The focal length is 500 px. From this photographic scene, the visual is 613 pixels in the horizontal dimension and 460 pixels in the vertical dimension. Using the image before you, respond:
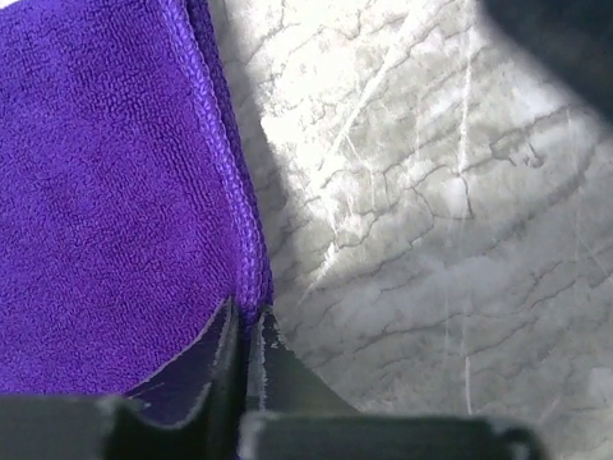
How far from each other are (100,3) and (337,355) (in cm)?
11.7

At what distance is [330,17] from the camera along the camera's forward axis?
135mm

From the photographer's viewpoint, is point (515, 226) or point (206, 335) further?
point (515, 226)

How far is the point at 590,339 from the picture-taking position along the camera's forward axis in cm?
13.8

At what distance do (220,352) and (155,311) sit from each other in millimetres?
55

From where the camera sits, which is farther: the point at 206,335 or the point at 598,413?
the point at 598,413

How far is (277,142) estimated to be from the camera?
143 mm

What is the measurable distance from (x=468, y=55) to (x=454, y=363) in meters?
0.084

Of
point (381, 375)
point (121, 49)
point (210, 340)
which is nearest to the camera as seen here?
point (210, 340)

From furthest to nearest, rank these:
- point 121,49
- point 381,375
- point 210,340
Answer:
point 381,375, point 121,49, point 210,340

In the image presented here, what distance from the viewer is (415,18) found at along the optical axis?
0.132 m

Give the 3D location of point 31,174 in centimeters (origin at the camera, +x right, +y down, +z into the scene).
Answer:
(-8.1, -1.6, 14.1)

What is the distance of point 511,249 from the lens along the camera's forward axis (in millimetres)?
138

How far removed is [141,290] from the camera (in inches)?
5.78

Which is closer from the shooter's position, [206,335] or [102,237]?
[206,335]

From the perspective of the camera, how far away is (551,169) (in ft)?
0.435

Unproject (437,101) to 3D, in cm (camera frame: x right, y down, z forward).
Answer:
(3.4, -3.3, 13.4)

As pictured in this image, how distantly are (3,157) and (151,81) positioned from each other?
5.2 cm

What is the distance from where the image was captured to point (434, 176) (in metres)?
0.138

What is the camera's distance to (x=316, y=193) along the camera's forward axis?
0.472 feet

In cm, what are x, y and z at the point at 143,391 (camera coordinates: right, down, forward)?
(-2.7, 2.7, 7.9)

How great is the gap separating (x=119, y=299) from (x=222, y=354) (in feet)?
0.210

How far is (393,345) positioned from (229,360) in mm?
66
